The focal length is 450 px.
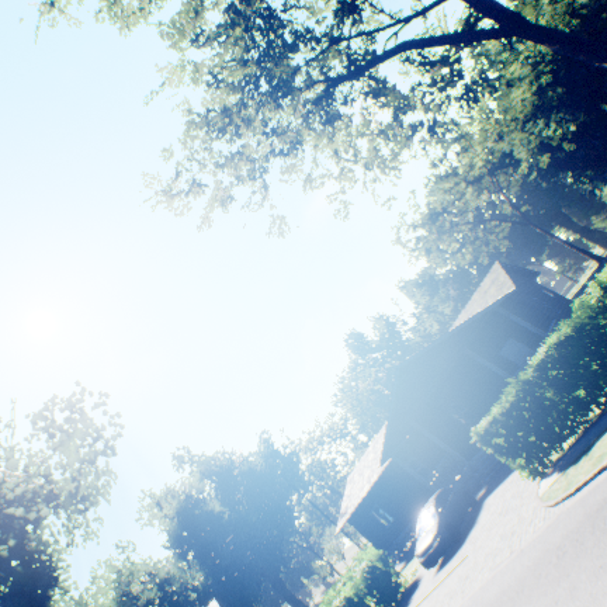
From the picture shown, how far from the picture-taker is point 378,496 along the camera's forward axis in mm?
31988

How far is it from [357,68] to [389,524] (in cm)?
2849

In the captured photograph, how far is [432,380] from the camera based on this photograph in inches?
950

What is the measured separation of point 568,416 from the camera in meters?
13.2

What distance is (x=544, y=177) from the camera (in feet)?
186

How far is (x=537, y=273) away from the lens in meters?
35.8

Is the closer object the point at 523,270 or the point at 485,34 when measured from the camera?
the point at 485,34

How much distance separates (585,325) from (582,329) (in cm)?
14

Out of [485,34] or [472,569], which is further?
[485,34]

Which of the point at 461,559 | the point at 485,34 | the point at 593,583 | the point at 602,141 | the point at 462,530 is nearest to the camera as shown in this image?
the point at 593,583

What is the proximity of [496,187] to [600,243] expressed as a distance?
26248 mm

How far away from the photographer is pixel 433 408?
29.4 m

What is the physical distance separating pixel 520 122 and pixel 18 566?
5362 centimetres

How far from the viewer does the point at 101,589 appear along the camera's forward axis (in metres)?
65.1

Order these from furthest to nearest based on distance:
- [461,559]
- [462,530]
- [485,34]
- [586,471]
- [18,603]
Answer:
[462,530]
[485,34]
[461,559]
[18,603]
[586,471]

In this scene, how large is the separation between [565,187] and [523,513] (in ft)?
287

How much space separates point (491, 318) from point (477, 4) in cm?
1433

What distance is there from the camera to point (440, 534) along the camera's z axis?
18.0m

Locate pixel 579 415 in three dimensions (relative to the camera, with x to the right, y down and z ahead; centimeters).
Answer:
(759, 321, 1318)

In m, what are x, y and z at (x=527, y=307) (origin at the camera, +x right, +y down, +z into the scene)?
(12.11, 0.40, 26.25)

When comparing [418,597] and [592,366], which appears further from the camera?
[418,597]

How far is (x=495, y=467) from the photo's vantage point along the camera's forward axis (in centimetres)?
2306

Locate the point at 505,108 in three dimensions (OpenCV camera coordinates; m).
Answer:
(19.18, -18.48, 48.03)
